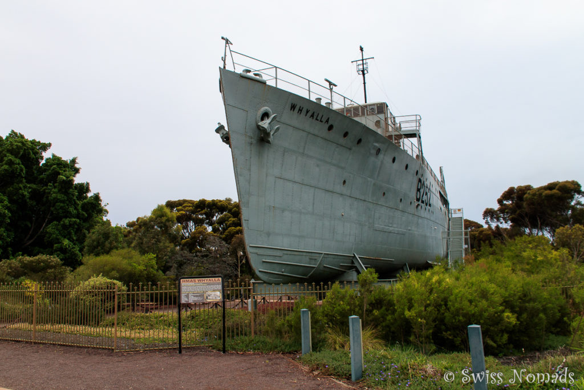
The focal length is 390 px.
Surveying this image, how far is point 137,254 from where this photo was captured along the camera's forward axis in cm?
2258

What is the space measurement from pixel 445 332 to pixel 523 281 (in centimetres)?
204

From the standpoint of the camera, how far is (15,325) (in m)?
10.5

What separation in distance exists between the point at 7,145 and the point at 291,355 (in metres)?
25.1

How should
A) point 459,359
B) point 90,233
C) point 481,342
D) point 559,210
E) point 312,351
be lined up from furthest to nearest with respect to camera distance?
1. point 559,210
2. point 90,233
3. point 312,351
4. point 459,359
5. point 481,342

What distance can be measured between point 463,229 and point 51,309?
26679mm

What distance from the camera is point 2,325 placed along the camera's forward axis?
1116cm

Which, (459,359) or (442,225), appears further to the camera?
(442,225)

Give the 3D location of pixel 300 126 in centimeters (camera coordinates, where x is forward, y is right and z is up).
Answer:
(1236, 28, 217)

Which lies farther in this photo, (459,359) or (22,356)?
(22,356)

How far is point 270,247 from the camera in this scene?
1169 centimetres

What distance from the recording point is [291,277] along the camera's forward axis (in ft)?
40.5

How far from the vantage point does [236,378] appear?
5.89m

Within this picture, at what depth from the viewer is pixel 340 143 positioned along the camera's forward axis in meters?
13.4

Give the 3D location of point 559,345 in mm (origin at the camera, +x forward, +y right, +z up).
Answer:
(7262, 4988, -2794)

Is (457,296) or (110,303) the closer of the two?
(457,296)

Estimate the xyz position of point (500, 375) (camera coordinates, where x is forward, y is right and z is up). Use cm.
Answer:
(493, 264, -228)

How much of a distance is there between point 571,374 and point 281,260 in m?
8.10

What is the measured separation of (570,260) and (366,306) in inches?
411

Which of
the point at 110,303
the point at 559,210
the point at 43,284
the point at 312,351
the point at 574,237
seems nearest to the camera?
the point at 312,351

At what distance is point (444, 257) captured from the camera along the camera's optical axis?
28.9m

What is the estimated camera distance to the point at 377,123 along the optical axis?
17.5 meters

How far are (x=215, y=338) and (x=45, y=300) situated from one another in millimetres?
4825
